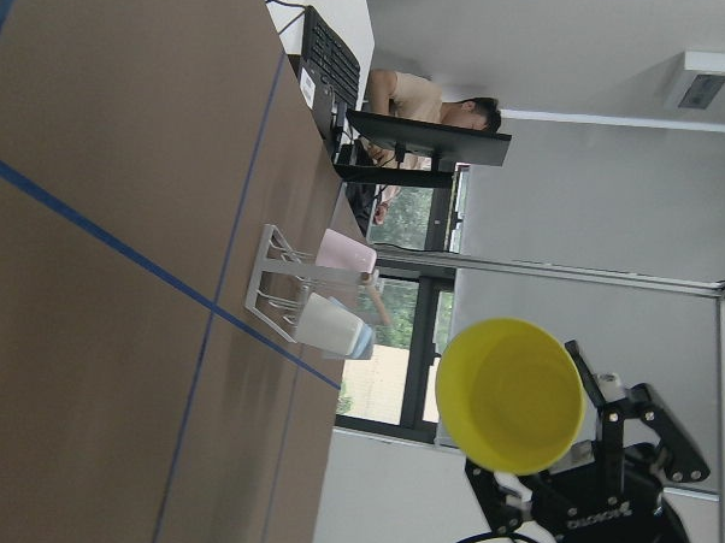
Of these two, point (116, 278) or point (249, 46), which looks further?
point (249, 46)

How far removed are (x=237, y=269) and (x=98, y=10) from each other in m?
0.377

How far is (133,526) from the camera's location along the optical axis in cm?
58.4

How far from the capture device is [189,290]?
25.32 inches

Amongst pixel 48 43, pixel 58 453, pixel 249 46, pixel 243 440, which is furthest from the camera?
pixel 243 440

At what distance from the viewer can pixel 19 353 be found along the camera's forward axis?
1.356 feet

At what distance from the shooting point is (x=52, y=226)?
1.407 feet

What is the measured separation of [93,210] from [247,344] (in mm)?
392

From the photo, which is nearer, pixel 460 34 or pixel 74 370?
pixel 74 370

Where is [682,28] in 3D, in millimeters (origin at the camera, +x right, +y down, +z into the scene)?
(1256, -956, 2195)

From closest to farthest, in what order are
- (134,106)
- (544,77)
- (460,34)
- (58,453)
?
(58,453), (134,106), (460,34), (544,77)

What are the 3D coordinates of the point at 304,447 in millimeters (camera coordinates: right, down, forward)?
(-123, 370, 1174)

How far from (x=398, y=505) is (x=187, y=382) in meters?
1.917

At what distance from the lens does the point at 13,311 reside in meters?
0.403

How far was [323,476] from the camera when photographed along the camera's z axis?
4.489 ft

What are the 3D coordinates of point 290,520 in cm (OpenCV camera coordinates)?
(-14.6, 50.8, 113.4)

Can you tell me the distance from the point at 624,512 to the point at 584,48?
242.5 cm

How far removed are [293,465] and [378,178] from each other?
0.668m

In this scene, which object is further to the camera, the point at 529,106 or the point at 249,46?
the point at 529,106

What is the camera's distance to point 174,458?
65.4 centimetres

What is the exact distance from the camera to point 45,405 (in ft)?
1.454

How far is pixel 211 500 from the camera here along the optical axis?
0.765 meters

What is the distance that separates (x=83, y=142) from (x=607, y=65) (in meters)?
2.548
